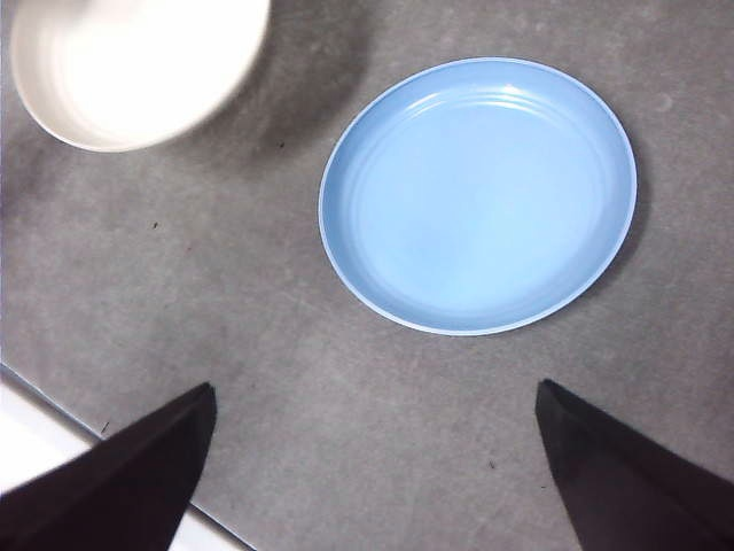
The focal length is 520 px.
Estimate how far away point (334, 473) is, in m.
0.313
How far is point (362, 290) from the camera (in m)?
0.335
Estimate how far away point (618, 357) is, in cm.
29.5
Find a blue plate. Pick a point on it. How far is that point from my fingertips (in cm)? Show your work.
Where the fingertips would meet: at (380, 398), depth ≈ 12.3 cm
Blue plate: at (479, 186), depth ≈ 35.3 cm
Ahead = object depth - fingertip depth = 35.3 - 12.3 = 23.0 cm
Right of the fingertips ≈ 7.0 cm
Down from the fingertips ≈ -8.9 cm
Distance = sqrt(ahead^2 + right^2 + down^2) = sqrt(23.0^2 + 7.0^2 + (-8.9)^2) = 25.6 cm
